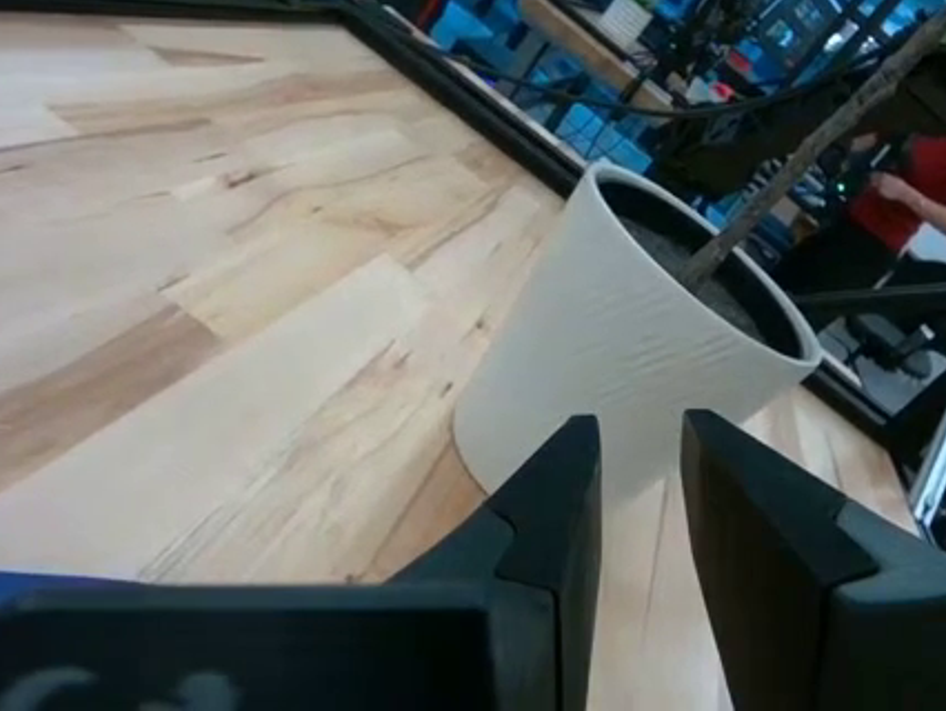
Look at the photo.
1. If we only count the gripper's forward direction, how far is the plant pot near (618, 352) from the fingertips, in cm?
16.1
